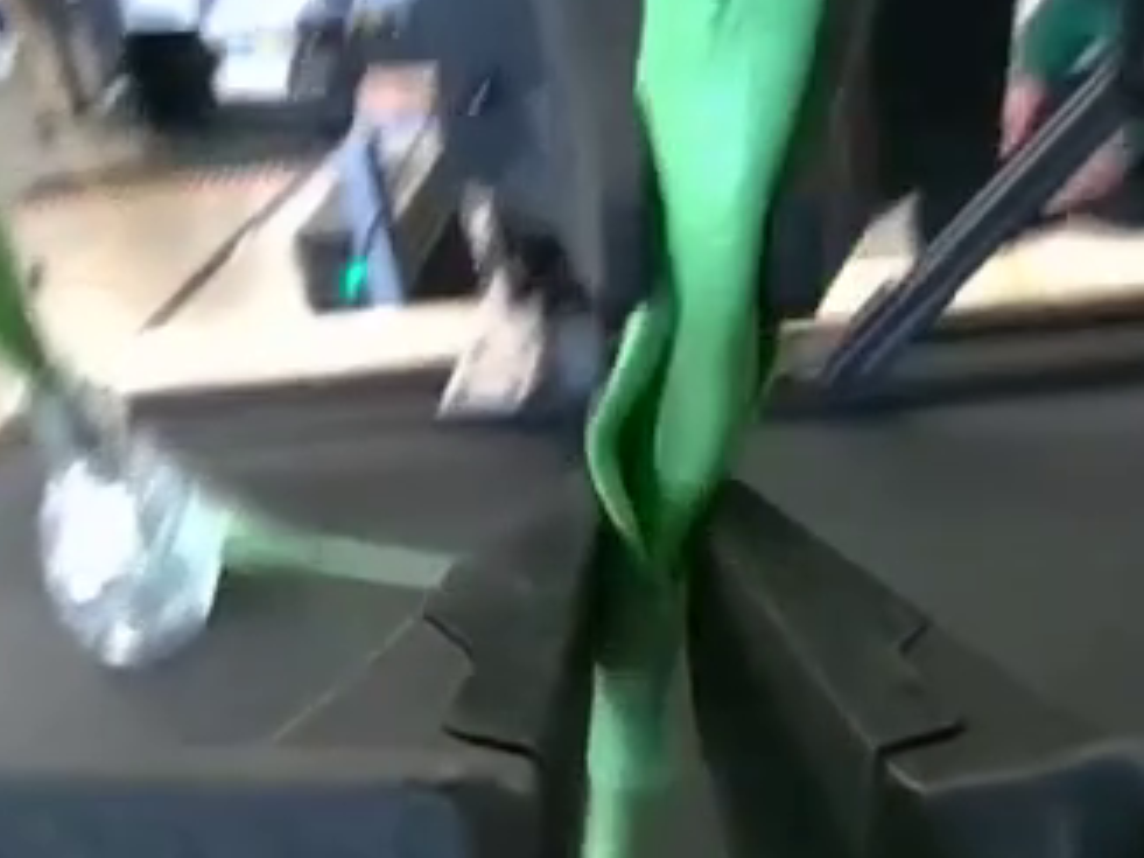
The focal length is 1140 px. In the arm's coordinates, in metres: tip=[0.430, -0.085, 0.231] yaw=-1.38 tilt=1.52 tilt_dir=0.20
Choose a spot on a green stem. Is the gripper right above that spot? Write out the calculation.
Green stem: at (638, 520)
Spot straight below the gripper: (647, 535)
Gap right in the image ≈ 0.000 m
Gap up in the image ≈ -0.012 m
Image right, in the arm's axes = (cos(yaw), sin(yaw)) = (cos(-1.38), sin(-1.38)) = (0.190, -0.982)
Image up, in the arm's axes = (-sin(yaw), cos(yaw)) = (0.982, 0.190)
Move = gap right · image right + gap up · image up = 0.000 · (0.190, -0.982) + (-0.012) · (0.982, 0.190) = (-0.012, -0.002) m
New position = tip + move = (0.430, -0.085) + (-0.012, -0.002) = (0.418, -0.087) m
Length of the move = √((-0.012)² + (-0.002)²) = 0.012 m
Lined up (within 0.02 m)? 0.012 < 0.02, so yes
